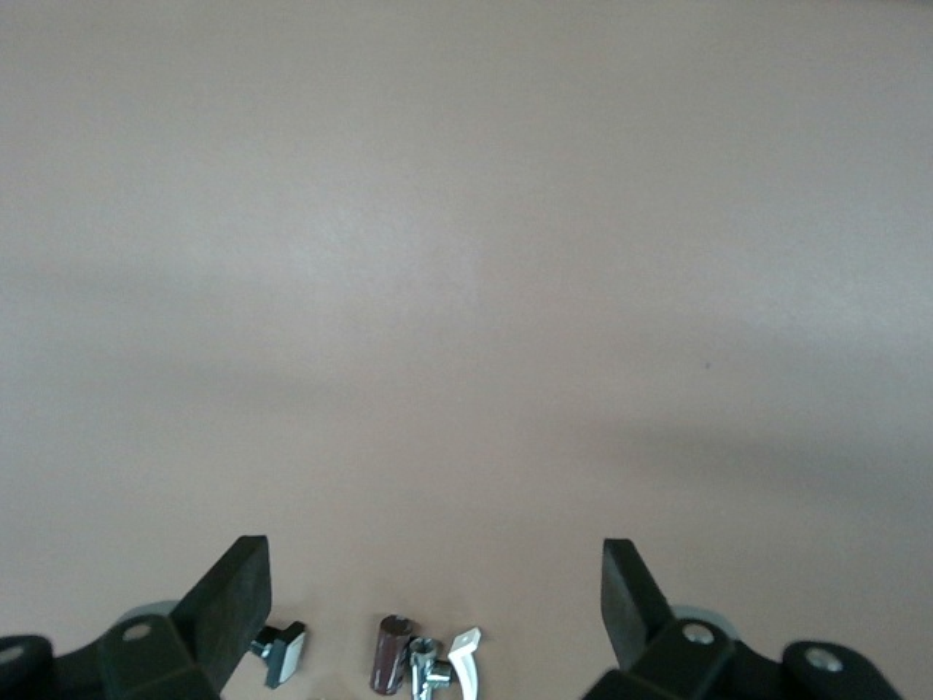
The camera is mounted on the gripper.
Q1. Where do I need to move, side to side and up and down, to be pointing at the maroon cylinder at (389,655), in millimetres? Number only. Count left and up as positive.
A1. [62, -232]

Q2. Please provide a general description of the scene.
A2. The camera looks onto a broad, mostly empty, pale surface with soft reflections. Two dark gripper fingers enter from the lower corners, and a few small objects, including a dark reddish-brown cylinder and shiny metallic pieces, lie near the bottom edge between them.

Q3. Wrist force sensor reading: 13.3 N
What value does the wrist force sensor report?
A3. The wrist force sensor reports 13.3 N.

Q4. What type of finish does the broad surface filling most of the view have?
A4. The surface is largely plain and smooth, with soft, diffuse reflections of light.

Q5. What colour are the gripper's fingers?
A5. The gripper's fingers are black.

